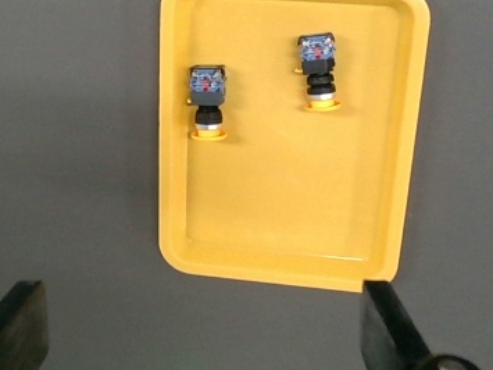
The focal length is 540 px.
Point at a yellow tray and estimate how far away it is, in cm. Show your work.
Location: (297, 199)
Edge pixels: (159, 121), (413, 140)
Apparent size = √((413 − 159)² + (140 − 121)²) = 255 px
Physical size ≈ 26.4 cm
Distance from the camera = focal length × physical size ÷ apparent size = 540 × 26.4 ÷ 255 = 55.9 cm
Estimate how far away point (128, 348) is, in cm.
68.6
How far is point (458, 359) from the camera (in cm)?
10.6
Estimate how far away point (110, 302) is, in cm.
67.4
